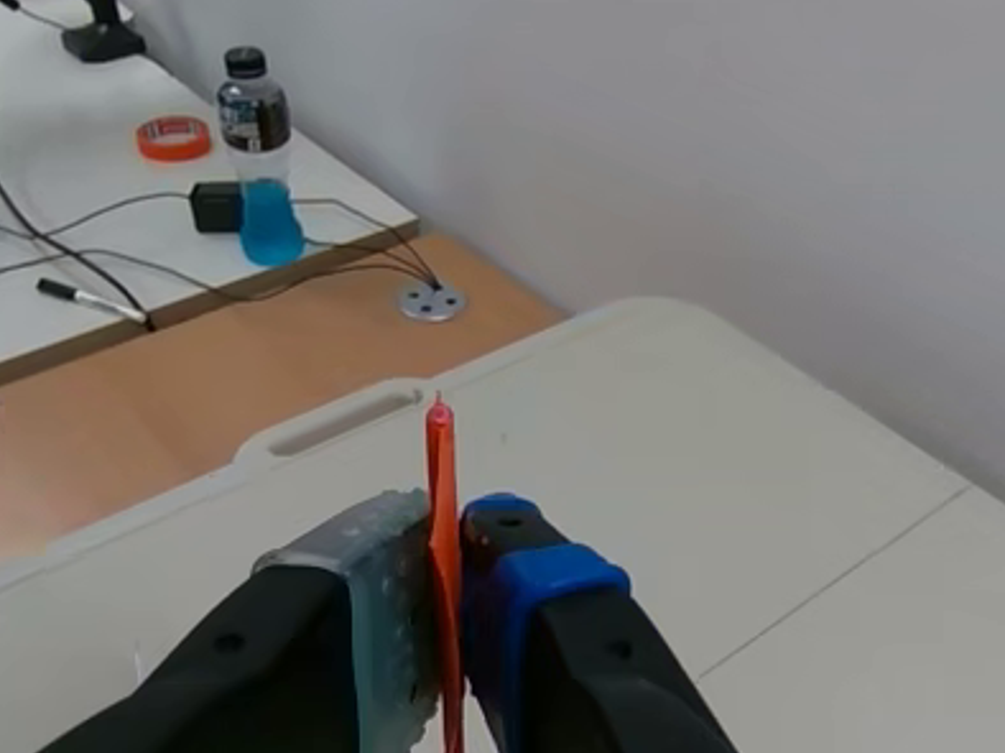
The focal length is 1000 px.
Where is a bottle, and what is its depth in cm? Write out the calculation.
Pixel: (256, 121)
Edges: (245, 46), (272, 264)
Apparent span = sqrt((272 - 245)^2 + (264 - 46)^2) = 220 px
Physical span ≈ 22.5 cm
Distance = focal length * physical span / apparent span = 1000 * 22.5 / 220 = 102.3 cm
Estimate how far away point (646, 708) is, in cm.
8.1
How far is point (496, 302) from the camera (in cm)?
108.7
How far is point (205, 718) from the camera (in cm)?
7.9
